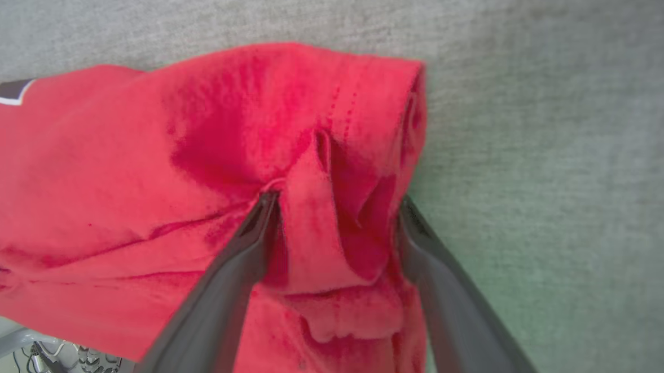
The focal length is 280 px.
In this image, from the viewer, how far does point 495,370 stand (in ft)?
0.178

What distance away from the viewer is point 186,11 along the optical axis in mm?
115

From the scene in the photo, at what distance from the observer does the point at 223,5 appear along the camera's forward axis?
0.361 feet

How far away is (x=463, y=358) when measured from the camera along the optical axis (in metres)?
0.057
